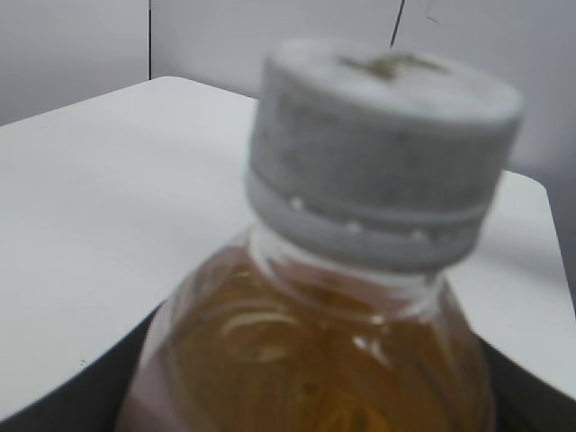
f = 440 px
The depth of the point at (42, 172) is 39.1 cm.
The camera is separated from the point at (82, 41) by 64.6 cm.
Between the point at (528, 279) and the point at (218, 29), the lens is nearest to the point at (528, 279).
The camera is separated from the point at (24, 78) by 60.1 cm.
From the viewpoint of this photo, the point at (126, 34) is 70.0 cm away.
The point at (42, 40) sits 59.9 cm from the camera.
